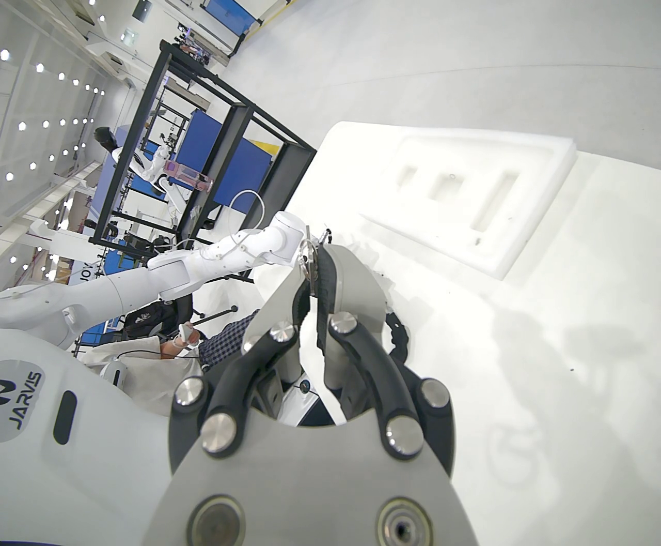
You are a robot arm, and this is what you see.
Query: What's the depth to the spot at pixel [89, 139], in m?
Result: I'd say 5.027 metres.
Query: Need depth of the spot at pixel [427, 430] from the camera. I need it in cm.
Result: 6.1 centimetres.
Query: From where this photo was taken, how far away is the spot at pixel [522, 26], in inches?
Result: The camera is 41.6 inches from the spot at pixel [522, 26].
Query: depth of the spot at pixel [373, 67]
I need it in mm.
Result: 1782 millimetres from the camera.
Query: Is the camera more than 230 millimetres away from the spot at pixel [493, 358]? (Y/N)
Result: Y
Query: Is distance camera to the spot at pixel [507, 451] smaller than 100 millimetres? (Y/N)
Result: N
